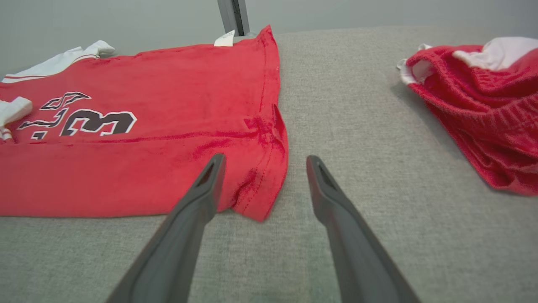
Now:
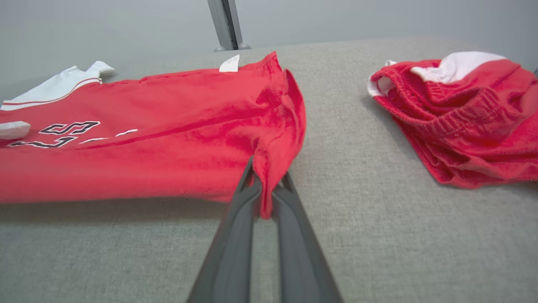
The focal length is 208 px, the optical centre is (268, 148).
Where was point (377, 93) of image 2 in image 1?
[412, 81]
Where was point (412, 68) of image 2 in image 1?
[455, 52]
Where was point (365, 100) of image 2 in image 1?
[395, 89]
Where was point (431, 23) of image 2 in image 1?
[452, 14]
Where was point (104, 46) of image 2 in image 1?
[106, 35]
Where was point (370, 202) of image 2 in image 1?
[411, 210]
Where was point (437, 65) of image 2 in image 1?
[480, 51]
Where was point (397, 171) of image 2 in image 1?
[442, 172]
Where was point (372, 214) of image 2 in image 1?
[416, 225]
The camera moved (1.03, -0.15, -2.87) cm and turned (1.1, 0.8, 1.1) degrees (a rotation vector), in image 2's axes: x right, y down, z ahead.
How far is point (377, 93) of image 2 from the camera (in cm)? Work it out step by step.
Same point in image 1: (412, 81)
Lens distortion: small
Without the rotation = (412, 81) rotated by (-1.1, -0.8, -1.1) degrees = (406, 83)
Shift in x = 406 - 377 = 29 px
Pixels from centre = 406 - 268 = 138 px
Depth = (focal length × move right - pixels from centre × move ahead) / shift = (208 × 1.03 - 138 × (-2.87)) / 29 = (214.24 - (-396.06)) / 29 = 610.3 / 29 = 21.0 cm
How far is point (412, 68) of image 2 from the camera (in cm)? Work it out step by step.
Same point in image 1: (455, 52)
Lens distortion: too large to triangulate
Estimated depth ≈ 19.3 cm
